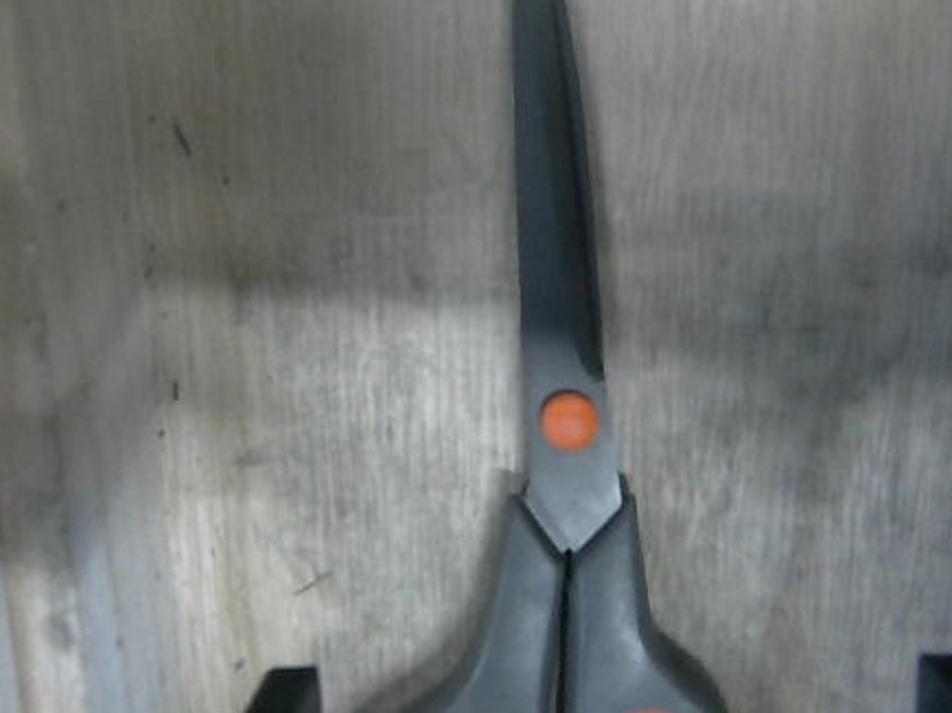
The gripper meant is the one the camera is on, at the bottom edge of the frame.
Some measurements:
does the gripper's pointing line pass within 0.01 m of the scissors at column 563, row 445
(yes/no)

No

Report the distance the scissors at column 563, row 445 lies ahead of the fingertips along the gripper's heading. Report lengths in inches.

The scissors at column 563, row 445 is 0.7 in ahead.

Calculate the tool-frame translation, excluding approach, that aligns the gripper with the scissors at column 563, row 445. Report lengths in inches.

The gripper should go 0.3 in left and 1.3 in up.

